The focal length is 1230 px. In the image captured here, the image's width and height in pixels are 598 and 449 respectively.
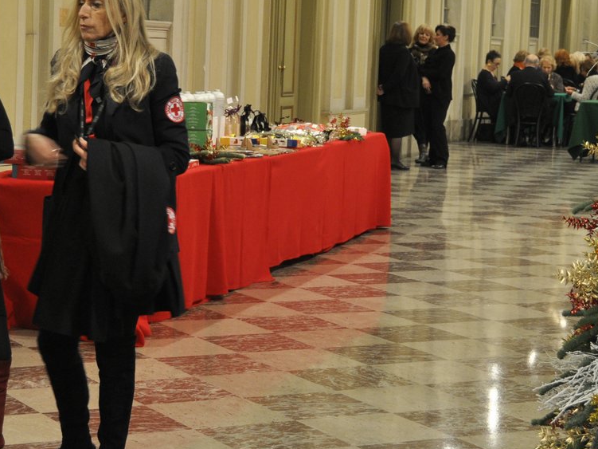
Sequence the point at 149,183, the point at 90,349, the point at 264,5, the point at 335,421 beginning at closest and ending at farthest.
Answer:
the point at 149,183 < the point at 335,421 < the point at 90,349 < the point at 264,5

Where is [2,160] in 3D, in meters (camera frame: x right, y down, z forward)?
(-0.84, -0.18, 3.42)

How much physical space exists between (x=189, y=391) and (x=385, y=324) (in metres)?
1.76

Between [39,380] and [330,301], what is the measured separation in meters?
2.35

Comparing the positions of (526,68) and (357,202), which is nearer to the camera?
(357,202)

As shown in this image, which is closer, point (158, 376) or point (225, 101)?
point (158, 376)

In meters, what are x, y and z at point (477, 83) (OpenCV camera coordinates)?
(2.93, -2.32, 20.34)

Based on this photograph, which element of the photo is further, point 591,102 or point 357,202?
point 591,102

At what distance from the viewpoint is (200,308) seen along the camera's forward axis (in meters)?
6.59

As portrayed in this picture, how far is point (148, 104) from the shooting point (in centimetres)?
352

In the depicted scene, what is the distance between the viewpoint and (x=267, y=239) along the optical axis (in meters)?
7.54

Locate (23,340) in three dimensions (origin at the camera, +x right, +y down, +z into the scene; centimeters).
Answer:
(-127, 54, 561)

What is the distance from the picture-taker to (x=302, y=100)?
14.4 m

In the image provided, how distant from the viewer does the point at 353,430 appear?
179 inches

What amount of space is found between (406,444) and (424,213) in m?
6.87

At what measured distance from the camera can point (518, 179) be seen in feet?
47.6

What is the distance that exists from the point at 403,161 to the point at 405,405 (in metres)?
11.4

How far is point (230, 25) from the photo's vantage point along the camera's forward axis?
11476 millimetres

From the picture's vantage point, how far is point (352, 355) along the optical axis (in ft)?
18.8

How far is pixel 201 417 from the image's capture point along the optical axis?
15.1 ft

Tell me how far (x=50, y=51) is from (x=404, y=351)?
3721 millimetres

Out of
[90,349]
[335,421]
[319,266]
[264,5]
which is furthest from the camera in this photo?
[264,5]

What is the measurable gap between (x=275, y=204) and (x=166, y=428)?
3.35m
